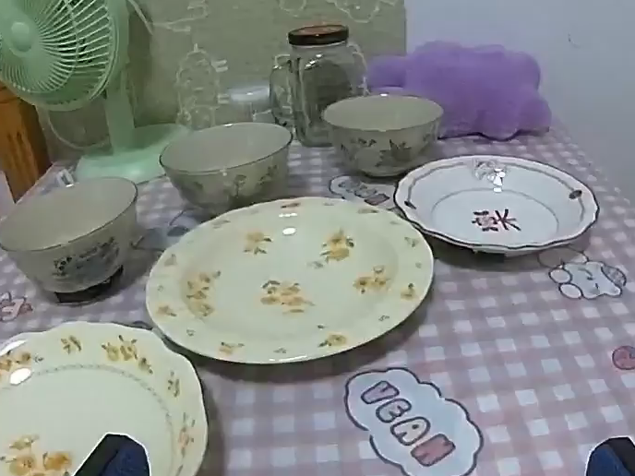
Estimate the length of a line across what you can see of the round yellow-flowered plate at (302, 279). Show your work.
Real size ≈ 20.2 cm
Edges: (147, 297), (432, 264)
Apparent size = √((432 − 147)² + (297 − 264)²) = 287 px
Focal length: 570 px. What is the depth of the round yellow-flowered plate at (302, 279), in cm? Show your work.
Depth = focal length × real size ÷ apparent size = 570 × 20.2 ÷ 287 = 40.1 cm
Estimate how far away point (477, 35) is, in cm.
70.3
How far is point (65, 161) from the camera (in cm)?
72.1
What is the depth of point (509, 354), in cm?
36.2
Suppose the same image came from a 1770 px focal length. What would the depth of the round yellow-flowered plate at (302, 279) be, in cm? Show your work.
Depth = focal length × real size ÷ apparent size = 1770 × 20.2 ÷ 287 = 124.6 cm
